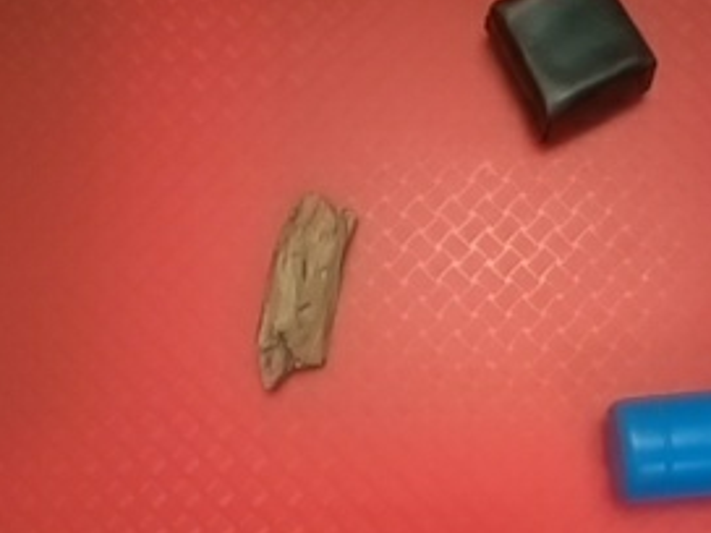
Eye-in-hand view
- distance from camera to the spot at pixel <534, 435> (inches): 10.9
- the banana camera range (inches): Banana not visible
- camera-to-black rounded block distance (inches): 11.1
